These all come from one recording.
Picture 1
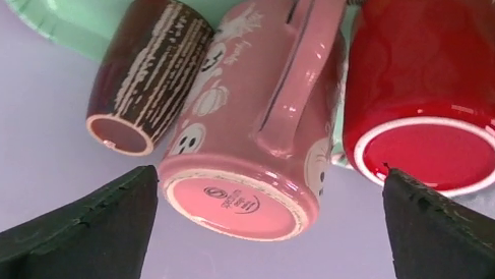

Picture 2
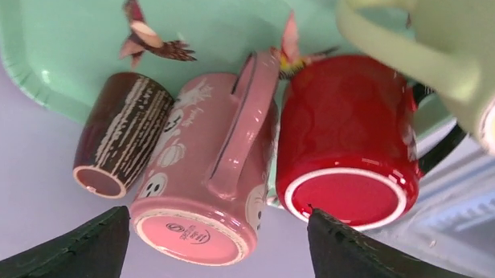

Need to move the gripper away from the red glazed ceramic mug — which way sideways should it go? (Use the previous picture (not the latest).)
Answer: left
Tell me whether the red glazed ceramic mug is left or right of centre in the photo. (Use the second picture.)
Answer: right
